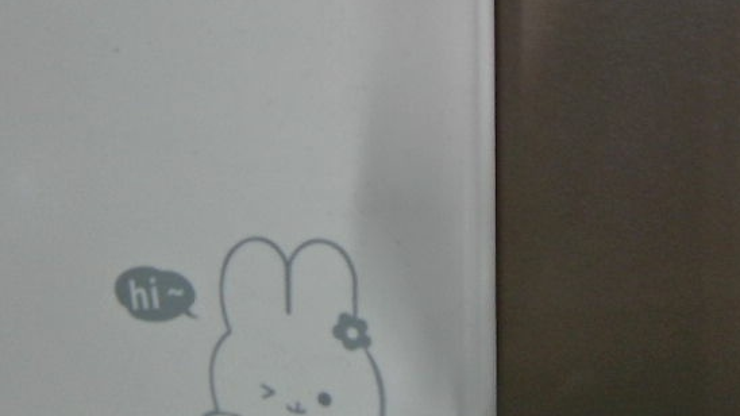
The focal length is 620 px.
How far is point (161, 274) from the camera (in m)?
0.191
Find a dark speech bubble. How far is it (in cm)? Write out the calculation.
Position in the image: (154, 296)
Edge pixels: (155, 269), (155, 320)
Apparent size = 320 − 269 = 51 px
Physical size ≈ 1.6 cm
Distance = focal length × physical size / apparent size = 620 × 1.6 / 51 = 19.5 cm
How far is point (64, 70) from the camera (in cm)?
20.1
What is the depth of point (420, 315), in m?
0.166
